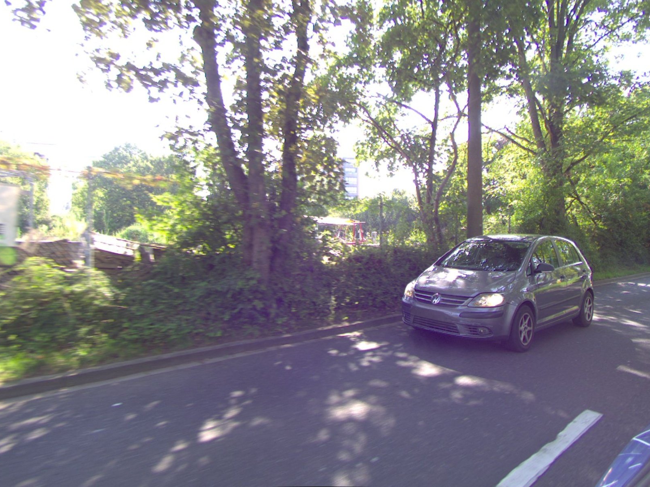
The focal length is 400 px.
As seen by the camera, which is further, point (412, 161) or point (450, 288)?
point (412, 161)

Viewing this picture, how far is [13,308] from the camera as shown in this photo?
14.9 feet

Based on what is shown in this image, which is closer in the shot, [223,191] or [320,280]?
[223,191]

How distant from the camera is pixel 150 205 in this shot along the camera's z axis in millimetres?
5901

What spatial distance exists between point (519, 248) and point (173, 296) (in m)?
6.49

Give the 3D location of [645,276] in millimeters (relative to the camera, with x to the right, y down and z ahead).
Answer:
(13621, 1329, 17272)

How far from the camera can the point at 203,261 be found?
6.44 metres

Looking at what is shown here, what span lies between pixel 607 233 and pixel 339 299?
1661 cm

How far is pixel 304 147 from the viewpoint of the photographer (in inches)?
257

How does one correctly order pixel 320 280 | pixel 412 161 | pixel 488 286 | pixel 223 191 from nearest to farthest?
pixel 488 286 < pixel 223 191 < pixel 320 280 < pixel 412 161

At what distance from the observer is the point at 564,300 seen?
20.3 feet

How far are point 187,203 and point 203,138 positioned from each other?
3.56 feet

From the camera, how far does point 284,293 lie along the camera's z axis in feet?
21.4

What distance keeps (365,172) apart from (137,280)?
8928 millimetres

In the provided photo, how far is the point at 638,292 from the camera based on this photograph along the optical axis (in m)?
11.6

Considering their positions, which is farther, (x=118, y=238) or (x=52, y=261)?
(x=118, y=238)

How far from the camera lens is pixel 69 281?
5214 millimetres

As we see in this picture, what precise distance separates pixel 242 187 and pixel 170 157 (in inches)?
52.6

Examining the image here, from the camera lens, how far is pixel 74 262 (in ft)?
19.4

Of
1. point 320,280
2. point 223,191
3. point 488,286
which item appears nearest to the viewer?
point 488,286

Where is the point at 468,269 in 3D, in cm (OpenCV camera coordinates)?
(212, 37, 598)

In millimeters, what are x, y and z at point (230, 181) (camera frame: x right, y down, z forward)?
(-1426, -895, 6031)

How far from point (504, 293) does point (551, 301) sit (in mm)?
1117
